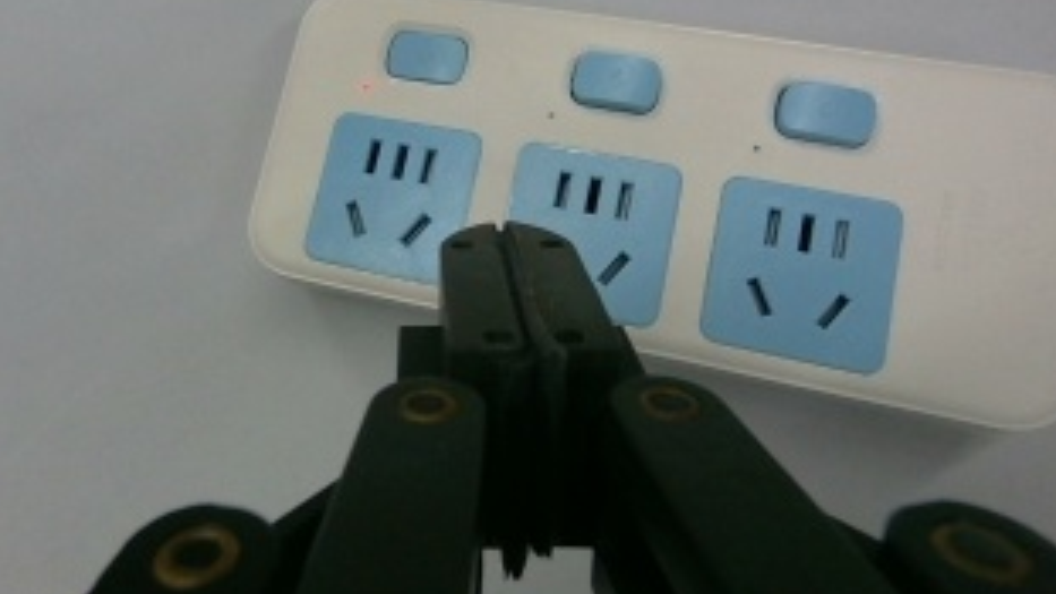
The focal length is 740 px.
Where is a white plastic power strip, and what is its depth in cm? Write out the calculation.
Pixel: (820, 205)
Endpoints: (653, 354), (717, 35)
Size in the image = sqrt((717 - 653)**2 + (354 - 35)**2) = 325 px
True size ~ 6.8 cm
Depth = focal length * true size / size in the image = 740 * 6.8 / 325 = 15.5 cm
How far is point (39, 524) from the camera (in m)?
0.192
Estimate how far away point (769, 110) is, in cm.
15.0
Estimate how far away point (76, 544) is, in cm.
18.9
